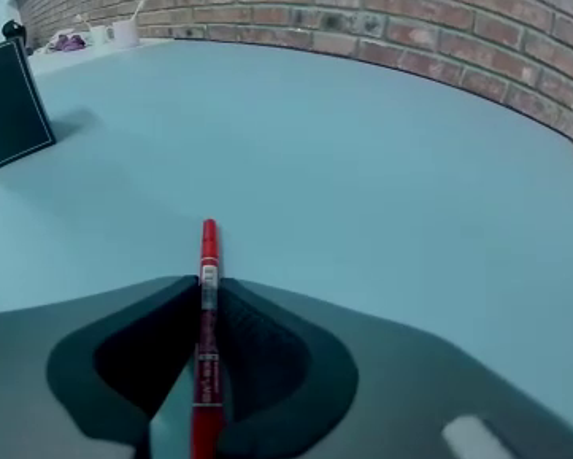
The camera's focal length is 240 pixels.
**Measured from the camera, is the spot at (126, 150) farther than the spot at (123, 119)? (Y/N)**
N

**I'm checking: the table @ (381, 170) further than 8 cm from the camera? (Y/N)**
Y

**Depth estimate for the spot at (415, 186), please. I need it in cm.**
Roughly 13.4 cm

